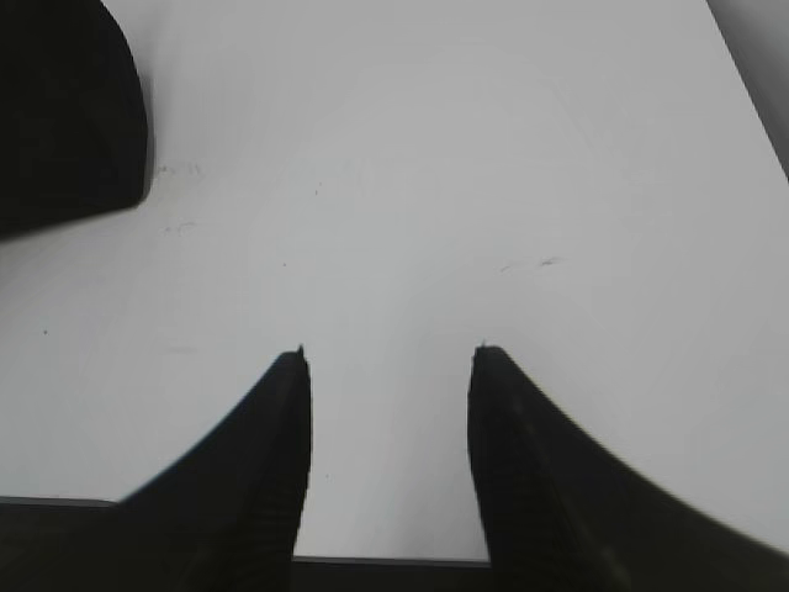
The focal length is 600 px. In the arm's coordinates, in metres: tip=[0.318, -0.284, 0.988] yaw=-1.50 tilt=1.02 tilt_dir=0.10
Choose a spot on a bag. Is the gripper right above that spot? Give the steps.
Bag: pixel (62, 111)
Spot straight below the gripper: (407, 567)
Error right in the image: about -0.193 m
Error up in the image: about 0.234 m
Image right, in the arm's axes = (cos(yaw), sin(yaw)) = (cos(-1.50), sin(-1.50)) = (0.071, -0.997)
Image up, in the arm's axes = (-sin(yaw), cos(yaw)) = (0.997, 0.071)
Move = error right * image right + error up * image up = -0.193 * (0.071, -0.997) + 0.234 * (0.997, 0.071) = (0.220, 0.209) m
Goal = tip + move = (0.318, -0.284) + (0.220, 0.209) = (0.538, -0.075) m
Distance to move = sqrt(0.220^2 + 0.209^2) = 0.303 m
Lined up (within 0.02 m)? 0.303 >= 0.02, so no
